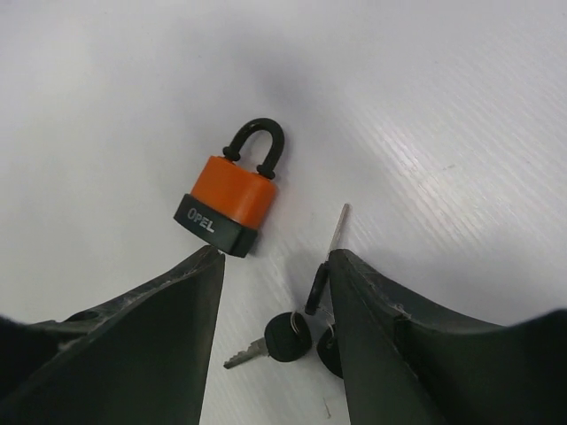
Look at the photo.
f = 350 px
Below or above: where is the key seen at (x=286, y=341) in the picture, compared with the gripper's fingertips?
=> Below
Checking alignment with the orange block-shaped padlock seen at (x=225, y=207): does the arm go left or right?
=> Left
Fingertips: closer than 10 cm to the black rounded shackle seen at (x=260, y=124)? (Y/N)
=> Y
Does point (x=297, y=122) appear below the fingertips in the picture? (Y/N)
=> N
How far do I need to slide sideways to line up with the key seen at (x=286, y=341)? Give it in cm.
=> 0.5 cm to the right
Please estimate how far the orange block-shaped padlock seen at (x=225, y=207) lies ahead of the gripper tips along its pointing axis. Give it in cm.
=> 3.2 cm
